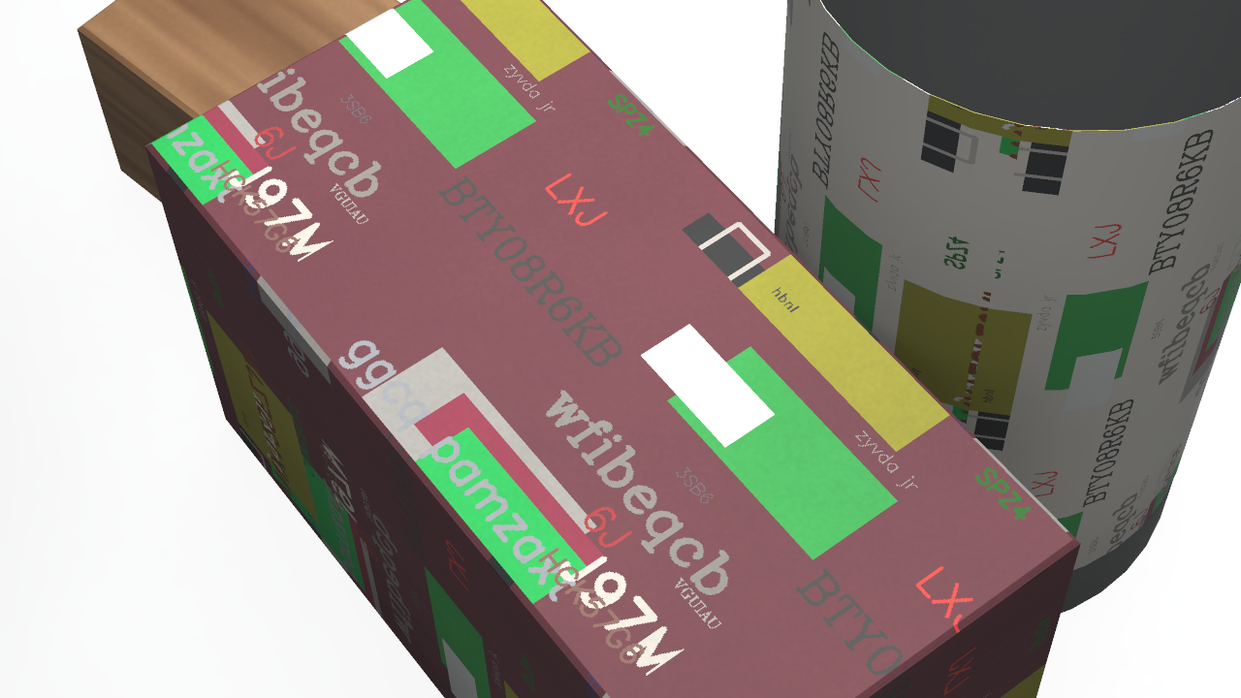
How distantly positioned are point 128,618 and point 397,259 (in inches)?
3.72

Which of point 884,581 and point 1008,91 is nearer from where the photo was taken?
point 1008,91

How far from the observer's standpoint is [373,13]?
41.4 centimetres

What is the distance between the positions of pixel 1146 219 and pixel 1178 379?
0.050 metres

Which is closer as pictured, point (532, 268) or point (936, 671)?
point (936, 671)

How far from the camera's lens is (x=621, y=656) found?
0.305 meters

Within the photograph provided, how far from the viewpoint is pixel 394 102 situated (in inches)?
14.03

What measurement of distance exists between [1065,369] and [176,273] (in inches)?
7.02

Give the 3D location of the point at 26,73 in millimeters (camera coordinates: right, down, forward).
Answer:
(-115, -53, 462)

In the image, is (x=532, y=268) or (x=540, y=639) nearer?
(x=540, y=639)

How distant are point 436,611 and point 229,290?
5.7cm

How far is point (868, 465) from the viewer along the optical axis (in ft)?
1.050

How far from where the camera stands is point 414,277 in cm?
33.8

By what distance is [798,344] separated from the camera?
1.086 ft

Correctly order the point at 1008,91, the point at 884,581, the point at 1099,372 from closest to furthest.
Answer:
the point at 1008,91 < the point at 884,581 < the point at 1099,372

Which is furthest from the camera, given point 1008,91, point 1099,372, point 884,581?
point 1099,372

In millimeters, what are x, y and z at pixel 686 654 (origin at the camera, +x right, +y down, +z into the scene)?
(8, 39, 305)

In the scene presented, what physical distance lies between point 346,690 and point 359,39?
0.106 meters

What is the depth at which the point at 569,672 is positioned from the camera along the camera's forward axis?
0.309m

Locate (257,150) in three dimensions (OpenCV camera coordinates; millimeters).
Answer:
(-53, -29, 352)

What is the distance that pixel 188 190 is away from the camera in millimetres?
348

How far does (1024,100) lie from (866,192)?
0.035m

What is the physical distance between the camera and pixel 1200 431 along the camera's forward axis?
413 mm
